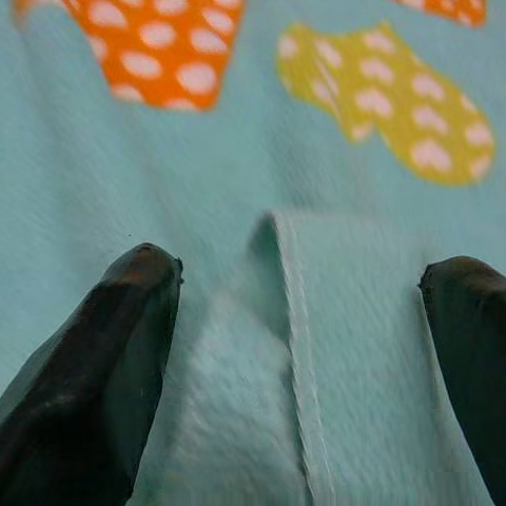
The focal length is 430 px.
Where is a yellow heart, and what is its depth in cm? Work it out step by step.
Position in the image: (392, 99)
Endpoints: (297, 24), (485, 172)
Size in the image = √((485 - 297)² + (172 - 24)²) = 239 px
Real size ≈ 12.3 cm
Distance from the camera = focal length · real size / size in the image = 430 · 12.3 / 239 = 22.1 cm
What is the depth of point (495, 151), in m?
0.21
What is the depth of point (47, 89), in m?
0.16
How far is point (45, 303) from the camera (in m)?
0.12
